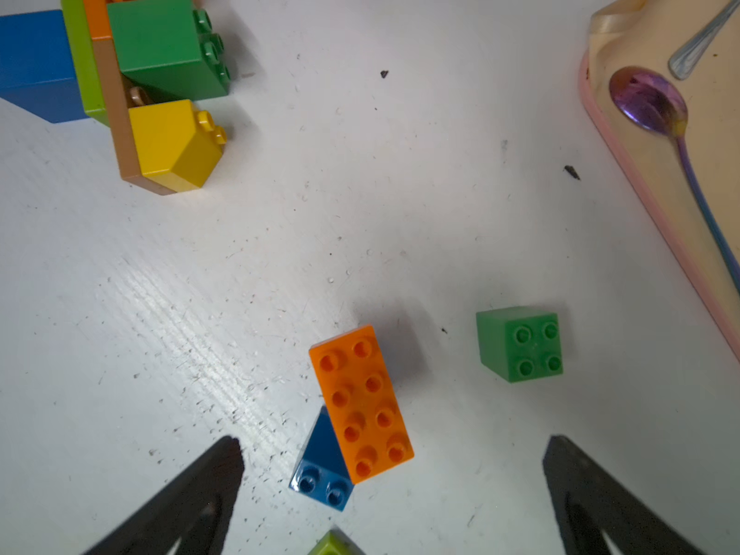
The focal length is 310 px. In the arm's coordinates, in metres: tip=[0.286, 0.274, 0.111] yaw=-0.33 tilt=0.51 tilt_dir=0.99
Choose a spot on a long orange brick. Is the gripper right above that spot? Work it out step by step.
Long orange brick: at (361, 403)
Where the gripper would land: (377, 394)
Error right in the picture ≈ -0.008 m
Error up in the picture ≈ -0.005 m
Picture right, in the arm's axes = (cos(yaw), sin(yaw)) = (cos(-0.33), sin(-0.33)) = (0.946, -0.324)
Picture up, in the arm's axes = (-sin(yaw), cos(yaw)) = (0.324, 0.946)
Move = error right × picture right + error up × picture up = -0.008 × (0.946, -0.324) + (-0.005) × (0.324, 0.946) = (-0.009, -0.002) m
New position = tip + move = (0.286, 0.274) + (-0.009, -0.002) = (0.277, 0.272) m
Distance to move = √((-0.009)² + (-0.002)²) = 0.009 m
Lined up (within 0.02 m)? 0.009 < 0.02, so yes
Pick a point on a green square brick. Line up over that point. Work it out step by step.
Green square brick: at (520, 343)
Where the gripper would land: (377, 394)
Error right in the picture ≈ 0.076 m
Error up in the picture ≈ 0.020 m
Picture right, in the arm's axes = (cos(yaw), sin(yaw)) = (cos(-0.33), sin(-0.33)) = (0.946, -0.324)
Picture up, in the arm's axes = (-sin(yaw), cos(yaw)) = (0.324, 0.946)
Move = error right × picture right + error up × picture up = 0.076 × (0.946, -0.324) + 0.020 × (0.324, 0.946) = (0.078, -0.006) m
New position = tip + move = (0.286, 0.274) + (0.078, -0.006) = (0.364, 0.268) m
Distance to move = √(0.078² + (-0.006)²) = 0.078 m
Already lined up (within 0.02 m)? 0.078 ≥ 0.02, so no
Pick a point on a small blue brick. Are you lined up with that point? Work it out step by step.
Small blue brick: at (322, 473)
Where the gripper would land: (377, 394)
Error right in the picture ≈ -0.027 m
Error up in the picture ≈ -0.046 m
Picture right, in the arm's axes = (cos(yaw), sin(yaw)) = (cos(-0.33), sin(-0.33)) = (0.946, -0.324)
Picture up, in the arm's axes = (-sin(yaw), cos(yaw)) = (0.324, 0.946)
Move = error right × picture right + error up × picture up = -0.027 × (0.946, -0.324) + (-0.046) × (0.324, 0.946) = (-0.040, -0.035) m
New position = tip + move = (0.286, 0.274) + (-0.040, -0.035) = (0.246, 0.239) m
Distance to move = √((-0.040)² + (-0.035)²) = 0.053 m
Lined up (within 0.02 m)? 0.053 ≥ 0.02, so no
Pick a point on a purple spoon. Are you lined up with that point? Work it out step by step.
Purple spoon: at (646, 103)
Where the gripper would land: (377, 394)
Error right in the picture ≈ 0.181 m
Error up in the picture ≈ 0.161 m
Picture right, in the arm's axes = (cos(yaw), sin(yaw)) = (cos(-0.33), sin(-0.33)) = (0.946, -0.324)
Picture up, in the arm's axes = (-sin(yaw), cos(yaw)) = (0.324, 0.946)
Move = error right × picture right + error up × picture up = 0.181 × (0.946, -0.324) + 0.161 × (0.324, 0.946) = (0.223, 0.094) m
New position = tip + move = (0.286, 0.274) + (0.223, 0.094) = (0.509, 0.368) m
Distance to move = √(0.223² + 0.094²) = 0.242 m
Lined up (within 0.02 m)? 0.242 ≥ 0.02, so no
